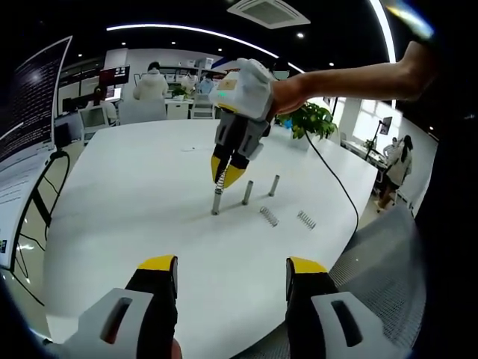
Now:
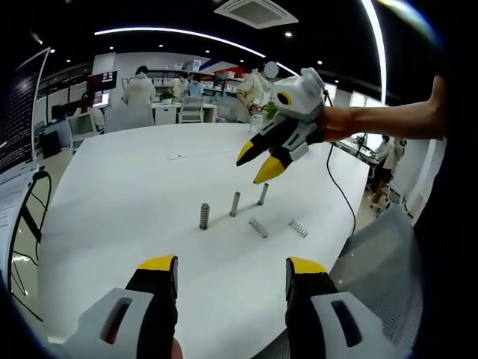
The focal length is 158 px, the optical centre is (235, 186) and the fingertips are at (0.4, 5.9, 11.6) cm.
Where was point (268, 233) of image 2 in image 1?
[278, 221]
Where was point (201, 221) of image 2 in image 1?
[213, 205]
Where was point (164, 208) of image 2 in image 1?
[176, 195]
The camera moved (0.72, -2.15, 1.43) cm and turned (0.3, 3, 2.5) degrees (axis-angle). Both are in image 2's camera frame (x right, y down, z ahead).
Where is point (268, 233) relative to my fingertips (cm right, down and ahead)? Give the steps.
In image 1: (278, 221)
Lens distortion: too large to triangulate
Estimated depth ≈ 31.7 cm
Right of the camera ≈ 7.1 cm
Down from the camera ≈ 9.8 cm
From the fingertips = (right, down, depth) − fingertips = (7.1, 9.8, 31.7) − (0.4, 5.9, 11.6) = (6.7, 3.9, 20.1) cm
Between the fingers? no
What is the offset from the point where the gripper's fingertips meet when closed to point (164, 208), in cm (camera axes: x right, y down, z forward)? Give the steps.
In image 1: (176, 195)
Lens distortion: too large to triangulate
Estimated depth ≈ 32.5 cm
Right of the camera ≈ -15.7 cm
Down from the camera ≈ 4.8 cm
From the fingertips = (right, down, depth) − fingertips = (-15.7, 4.8, 32.5) − (0.4, 5.9, 11.6) = (-16.1, -1.1, 20.9) cm
Between the fingers? no
